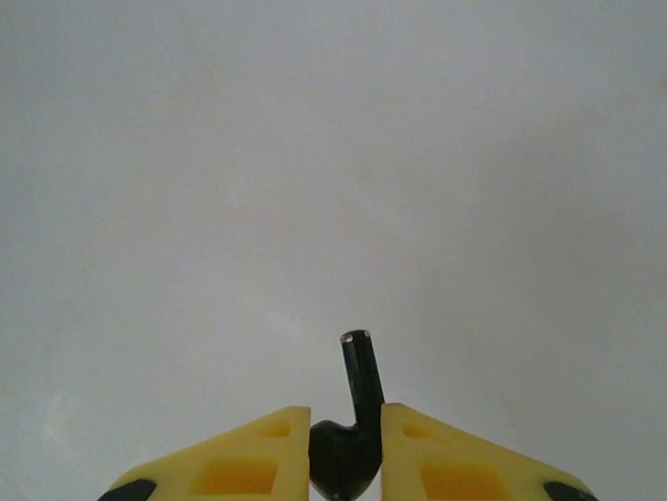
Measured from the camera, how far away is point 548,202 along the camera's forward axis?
12.9 centimetres

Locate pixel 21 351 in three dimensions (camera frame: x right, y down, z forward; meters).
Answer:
(-0.146, 0.047, 0.220)

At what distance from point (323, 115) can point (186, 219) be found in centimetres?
6.5

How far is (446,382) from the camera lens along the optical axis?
148 mm

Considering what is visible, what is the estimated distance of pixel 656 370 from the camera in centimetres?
12.6

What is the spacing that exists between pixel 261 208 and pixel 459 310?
7.3 centimetres

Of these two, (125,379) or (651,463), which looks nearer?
(651,463)

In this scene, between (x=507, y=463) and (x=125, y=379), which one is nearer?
(x=507, y=463)

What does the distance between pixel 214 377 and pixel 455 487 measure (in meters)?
0.128

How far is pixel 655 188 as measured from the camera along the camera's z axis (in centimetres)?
12.0

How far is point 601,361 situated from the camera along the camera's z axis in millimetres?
131

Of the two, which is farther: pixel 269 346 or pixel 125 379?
pixel 125 379

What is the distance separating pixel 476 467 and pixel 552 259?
8.0 centimetres

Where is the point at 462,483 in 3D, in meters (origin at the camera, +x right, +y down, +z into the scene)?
(0.020, 0.035, 0.070)

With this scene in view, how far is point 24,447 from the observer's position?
231mm

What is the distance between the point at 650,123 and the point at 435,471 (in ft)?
0.343

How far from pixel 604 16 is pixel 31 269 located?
231mm

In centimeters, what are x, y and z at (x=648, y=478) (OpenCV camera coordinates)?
(9.0, 6.5, 13.1)

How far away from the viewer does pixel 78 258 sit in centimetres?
19.6

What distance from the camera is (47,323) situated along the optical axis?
210 mm

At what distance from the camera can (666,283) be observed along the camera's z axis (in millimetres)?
122

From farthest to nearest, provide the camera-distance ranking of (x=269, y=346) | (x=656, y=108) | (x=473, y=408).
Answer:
(x=269, y=346) > (x=473, y=408) > (x=656, y=108)

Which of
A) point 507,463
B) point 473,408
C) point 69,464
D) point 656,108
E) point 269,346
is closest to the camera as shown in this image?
point 507,463
